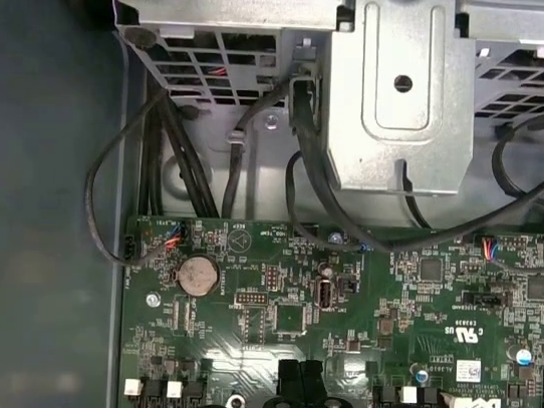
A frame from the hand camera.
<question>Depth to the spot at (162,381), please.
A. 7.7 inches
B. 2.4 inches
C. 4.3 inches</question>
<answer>A.</answer>
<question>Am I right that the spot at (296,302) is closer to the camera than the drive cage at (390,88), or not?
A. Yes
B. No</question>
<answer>B.</answer>
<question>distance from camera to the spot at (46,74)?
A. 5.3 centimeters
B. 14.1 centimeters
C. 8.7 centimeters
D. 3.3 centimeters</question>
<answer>B.</answer>
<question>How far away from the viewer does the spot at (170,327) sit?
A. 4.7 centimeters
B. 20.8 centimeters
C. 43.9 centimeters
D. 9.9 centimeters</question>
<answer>B.</answer>
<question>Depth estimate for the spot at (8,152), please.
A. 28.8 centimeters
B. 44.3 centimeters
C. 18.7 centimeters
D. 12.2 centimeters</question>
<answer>D.</answer>
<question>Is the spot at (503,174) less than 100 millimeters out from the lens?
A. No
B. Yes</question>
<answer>A.</answer>
